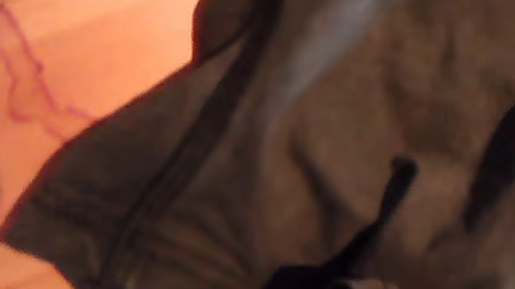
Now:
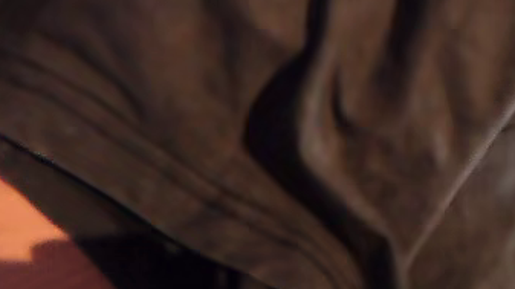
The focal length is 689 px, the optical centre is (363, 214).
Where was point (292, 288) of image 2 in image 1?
out of view
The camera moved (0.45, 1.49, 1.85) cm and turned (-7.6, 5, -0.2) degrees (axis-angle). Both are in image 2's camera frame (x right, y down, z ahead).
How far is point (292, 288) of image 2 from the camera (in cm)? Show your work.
Match in image 1: out of view, so can't triangulate
Estimated depth: about 15.6 cm
